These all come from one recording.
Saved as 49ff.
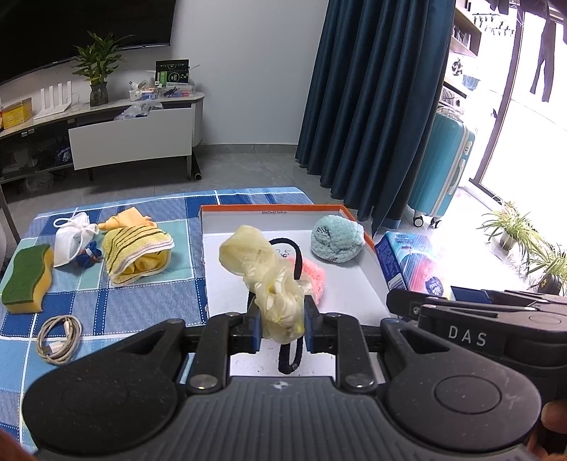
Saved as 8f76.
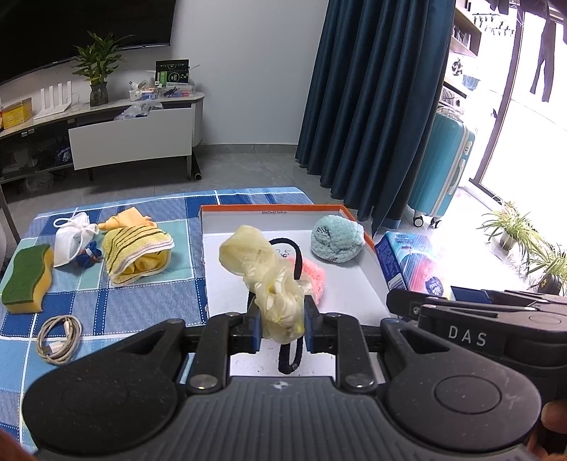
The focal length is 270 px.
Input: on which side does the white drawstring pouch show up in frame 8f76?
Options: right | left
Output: left
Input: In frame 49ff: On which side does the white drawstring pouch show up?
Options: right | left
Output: left
